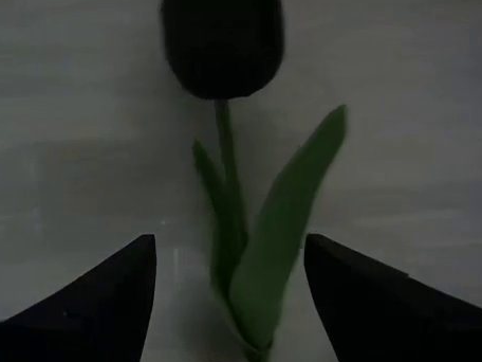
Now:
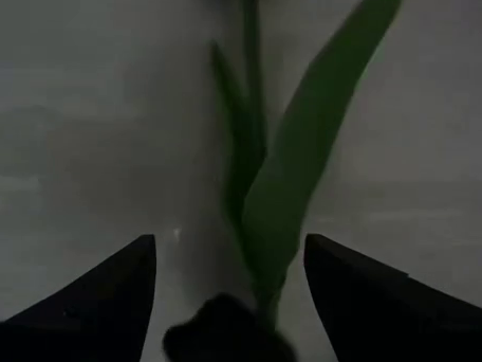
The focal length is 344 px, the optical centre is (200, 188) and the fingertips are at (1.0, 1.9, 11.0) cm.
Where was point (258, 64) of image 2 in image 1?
[234, 155]
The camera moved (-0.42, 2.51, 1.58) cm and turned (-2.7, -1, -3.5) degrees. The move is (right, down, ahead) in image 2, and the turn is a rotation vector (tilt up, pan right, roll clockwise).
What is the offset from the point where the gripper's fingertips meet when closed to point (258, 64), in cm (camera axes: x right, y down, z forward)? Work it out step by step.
In image 1: (234, 155)
Lens distortion: small
Without the rotation = (234, 155) rotated by (2.7, 1, 3.5) degrees = (243, 141)
Parallax in y = 141 - 64 = 77 px
Pixels from centre = 141 - 188 = -47 px
Depth = (focal length · move down - pixels from centre · move ahead) / parallax = (344 · 2.51 - (-47) · 1.58) / 77 = (863.44 - (-74.26)) / 77 = 937.7 / 77 = 12.2 cm
Right of the camera = (x - centre x) · depth / focal length = (258 - 200) · 12.2 / 344 = 2.1 cm
Down from the camera = (y - centre y) · depth / focal length = (64 - 188) · 12.2 / 344 = -4.4 cm
Offset = (right, down, depth) - fingertips = (2.1, -4.4, 12.2) - (1.0, 1.9, 11.0) = (1.1, -6.3, 1.2) cm
Between the fingers? no
